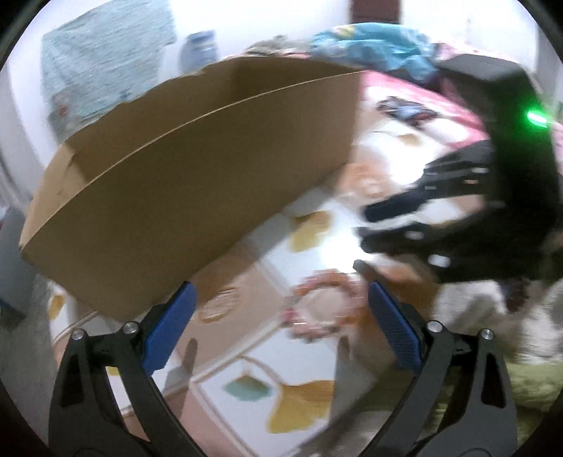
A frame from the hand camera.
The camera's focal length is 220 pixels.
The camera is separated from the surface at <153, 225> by 11.0 centimetres.
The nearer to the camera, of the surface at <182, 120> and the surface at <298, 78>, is the surface at <298, 78>.
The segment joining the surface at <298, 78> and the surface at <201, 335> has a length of 28.5 centimetres.
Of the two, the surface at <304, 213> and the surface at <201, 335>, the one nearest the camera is the surface at <201, 335>.
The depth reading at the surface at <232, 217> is 15.8 centimetres.
